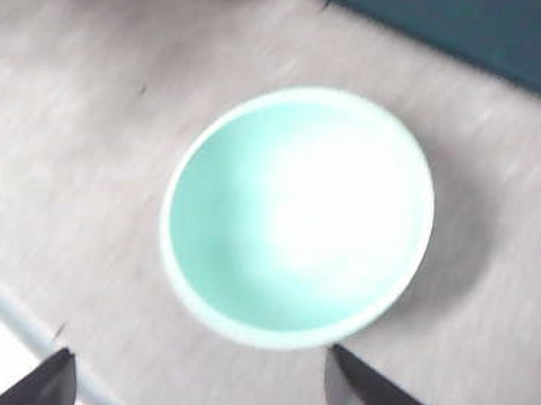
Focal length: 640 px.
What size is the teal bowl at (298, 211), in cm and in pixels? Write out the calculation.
True size ≈ 12.5 cm
Edges: (162, 218), (432, 218)
Size in the image = 432 − 162 = 270 px
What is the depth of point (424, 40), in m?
0.346
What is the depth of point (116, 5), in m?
0.441
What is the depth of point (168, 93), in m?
0.399
